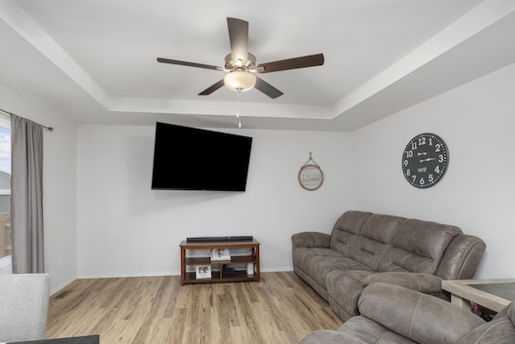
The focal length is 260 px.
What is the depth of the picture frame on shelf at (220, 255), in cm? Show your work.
Opposite edges: (210, 255), (230, 255)
True size ≈ 30.4 cm
Size in pixels = 230 − 210 = 20 px
Distance from the camera = focal length × true size / size in pixels = 260 × 30.4 / 20 = 395.2 cm
